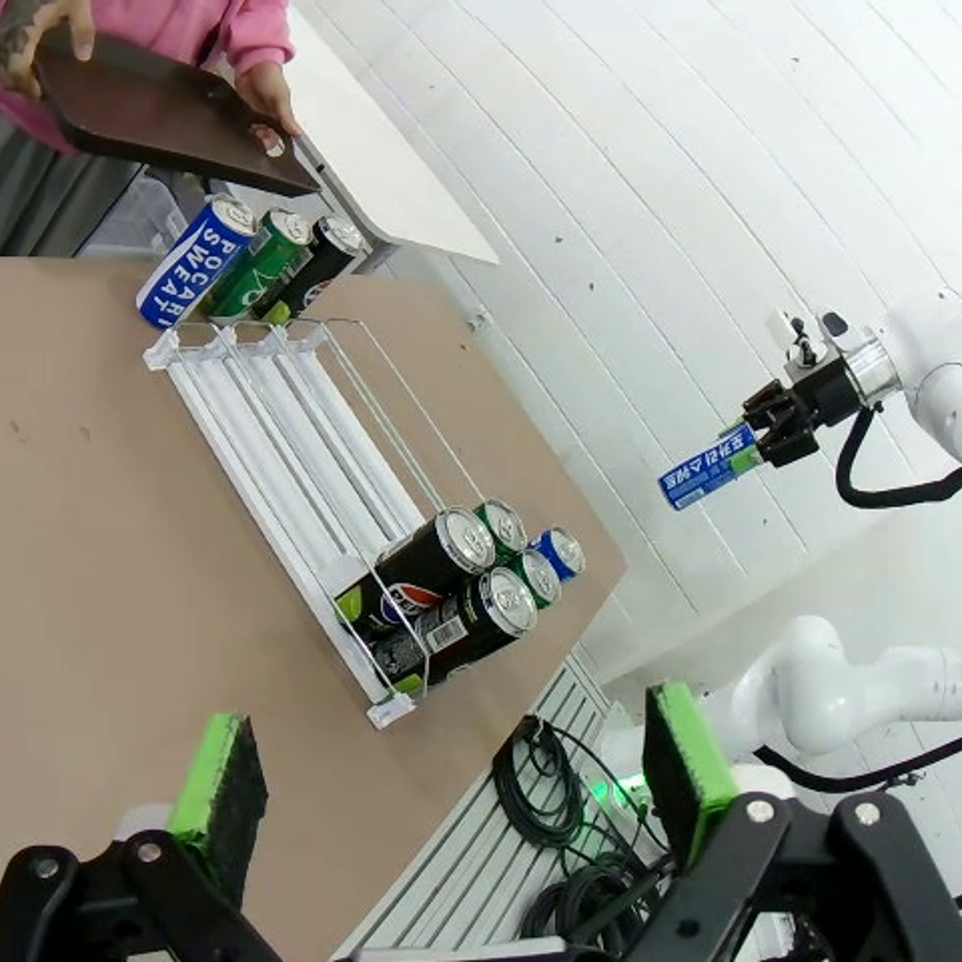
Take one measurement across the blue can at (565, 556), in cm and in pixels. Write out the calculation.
Physical size ≈ 5.1 cm
Endpoints: (543, 531), (579, 572)
Apparent size = √((579 − 543)² + (572 − 531)²) = 55 px
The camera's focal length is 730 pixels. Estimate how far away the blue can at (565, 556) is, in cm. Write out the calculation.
Depth = focal length × physical size / apparent size = 730 × 5.1 / 55 = 67.7 cm
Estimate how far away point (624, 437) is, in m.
2.13
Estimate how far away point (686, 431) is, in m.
2.05
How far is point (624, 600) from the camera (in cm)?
221.0
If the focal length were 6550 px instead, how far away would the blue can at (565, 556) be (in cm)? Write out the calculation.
Depth = focal length × physical size / apparent size = 6550 × 5.1 / 55 = 607.4 cm
